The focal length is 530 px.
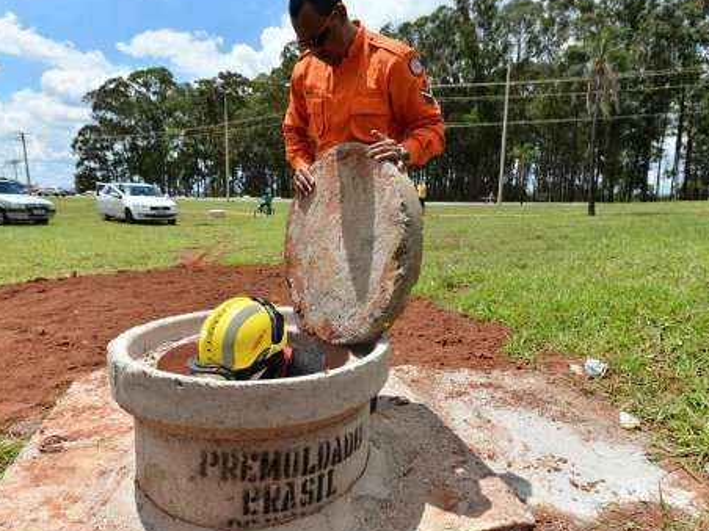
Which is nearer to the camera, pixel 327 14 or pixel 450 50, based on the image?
pixel 327 14

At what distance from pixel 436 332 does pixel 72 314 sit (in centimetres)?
381

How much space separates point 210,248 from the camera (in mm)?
11900

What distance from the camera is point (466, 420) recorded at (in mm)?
3286

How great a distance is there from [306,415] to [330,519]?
56cm

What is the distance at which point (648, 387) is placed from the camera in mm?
3519

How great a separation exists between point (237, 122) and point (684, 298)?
53.6 m

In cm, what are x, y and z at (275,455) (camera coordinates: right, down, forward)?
(-30, 72, 203)

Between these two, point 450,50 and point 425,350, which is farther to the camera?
point 450,50

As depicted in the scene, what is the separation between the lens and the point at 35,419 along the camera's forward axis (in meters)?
3.38

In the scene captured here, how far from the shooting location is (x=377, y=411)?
3.27 metres

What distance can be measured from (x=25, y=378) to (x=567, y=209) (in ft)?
90.5

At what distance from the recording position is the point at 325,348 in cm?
289

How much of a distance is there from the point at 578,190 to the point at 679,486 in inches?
1953

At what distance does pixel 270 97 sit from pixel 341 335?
53674 mm

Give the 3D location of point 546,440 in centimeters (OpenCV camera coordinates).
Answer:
(111, 102, 307)

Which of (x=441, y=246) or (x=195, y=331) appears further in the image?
(x=441, y=246)

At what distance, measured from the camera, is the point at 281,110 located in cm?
5150

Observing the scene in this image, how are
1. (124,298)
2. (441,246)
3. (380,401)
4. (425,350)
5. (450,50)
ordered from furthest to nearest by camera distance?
(450,50) → (441,246) → (124,298) → (425,350) → (380,401)

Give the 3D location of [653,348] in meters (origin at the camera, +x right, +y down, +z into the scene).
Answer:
(2.23, 0.62, 3.93)

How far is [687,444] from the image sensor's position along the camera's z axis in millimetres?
2925

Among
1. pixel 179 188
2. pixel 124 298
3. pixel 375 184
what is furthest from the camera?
pixel 179 188

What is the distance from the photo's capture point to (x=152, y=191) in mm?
20625
